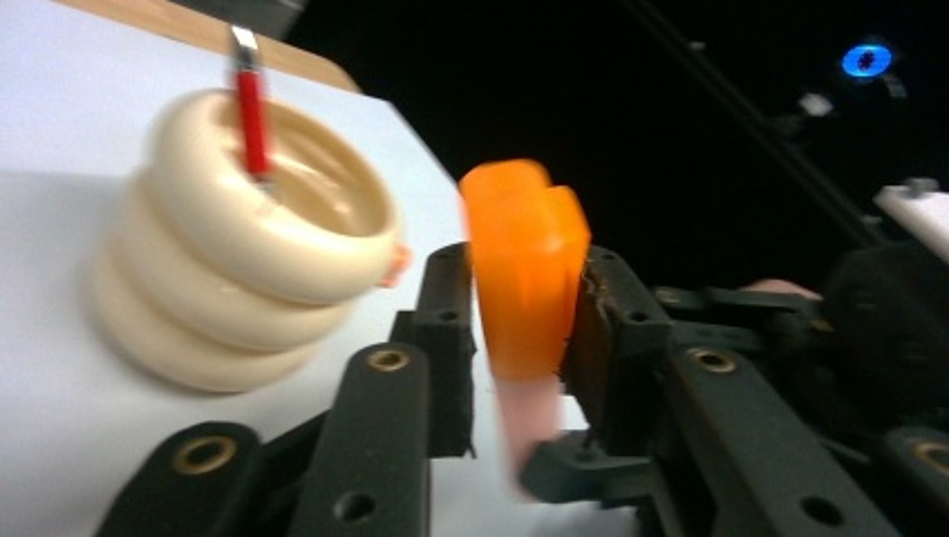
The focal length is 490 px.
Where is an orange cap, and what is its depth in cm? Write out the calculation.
Location: (529, 229)
Opposite edges: (475, 276), (585, 258)
Span in the image = √((585 - 475)² + (276 - 258)²) = 111 px
Physical span ≈ 2.1 cm
Depth = focal length × physical span / span in the image = 490 × 2.1 / 111 = 9.3 cm
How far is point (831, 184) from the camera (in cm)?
99.4
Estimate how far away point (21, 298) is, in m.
0.18
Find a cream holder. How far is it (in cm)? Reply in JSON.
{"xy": [236, 269], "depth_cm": 16.7}
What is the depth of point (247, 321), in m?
0.18
